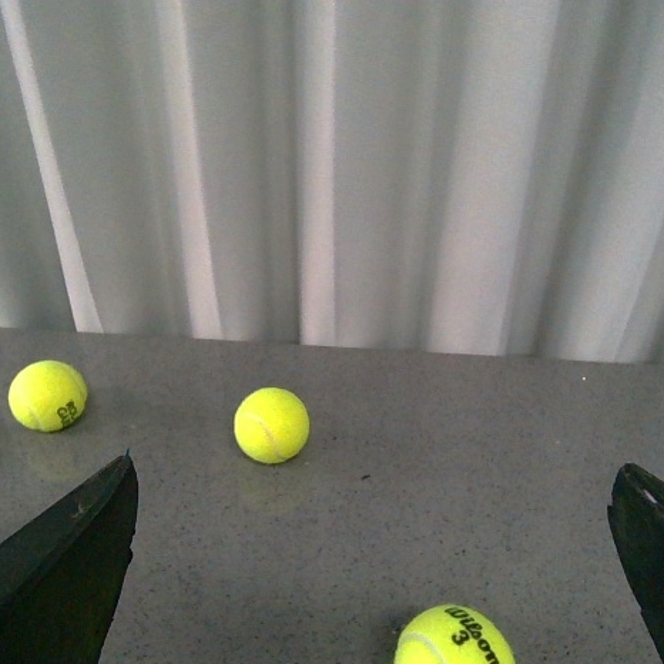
end effector to the tennis ball @ (449, 644) axial (meters): 0.108
alignment offset from the tool axis to the tennis ball @ (449, 644) (meters): right: 0.062, then down: 0.221
